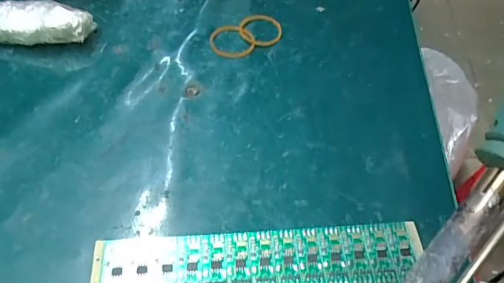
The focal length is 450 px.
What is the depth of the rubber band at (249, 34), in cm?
33.0
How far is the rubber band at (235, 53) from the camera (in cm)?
32.1
